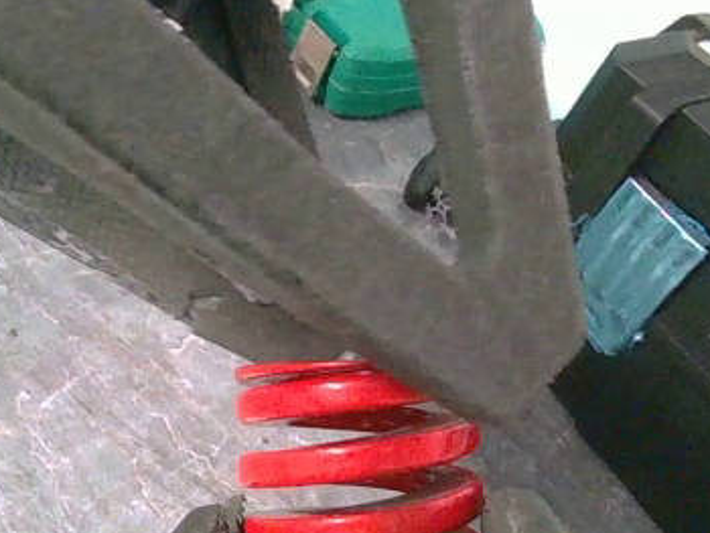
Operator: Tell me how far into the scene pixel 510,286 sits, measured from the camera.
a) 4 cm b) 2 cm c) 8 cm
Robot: c
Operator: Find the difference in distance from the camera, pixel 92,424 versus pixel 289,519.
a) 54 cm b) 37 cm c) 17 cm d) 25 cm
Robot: d
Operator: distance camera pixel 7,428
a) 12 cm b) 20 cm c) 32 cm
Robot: c
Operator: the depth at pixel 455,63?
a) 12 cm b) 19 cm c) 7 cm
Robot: c
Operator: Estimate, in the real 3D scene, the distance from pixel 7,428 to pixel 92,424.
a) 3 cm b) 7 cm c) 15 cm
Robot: a
